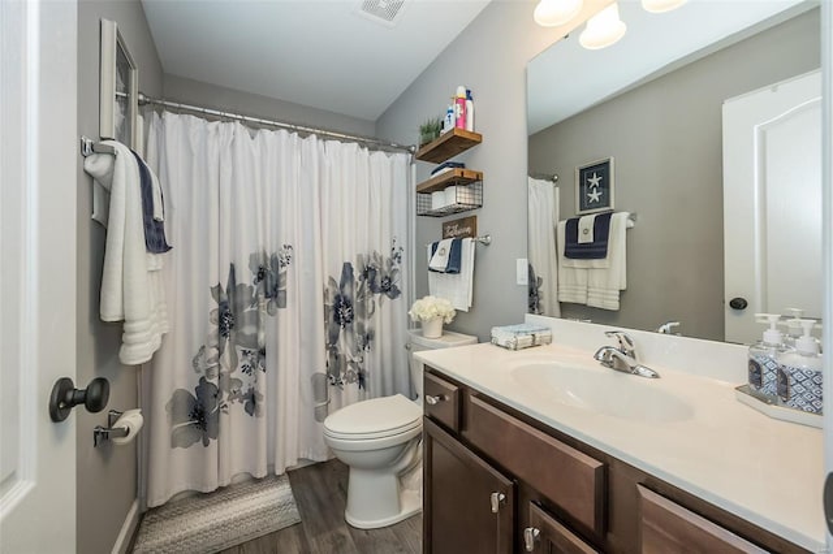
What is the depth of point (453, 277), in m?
1.729
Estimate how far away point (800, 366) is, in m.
0.644
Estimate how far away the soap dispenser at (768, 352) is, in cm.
71.6
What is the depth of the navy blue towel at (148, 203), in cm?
116.5
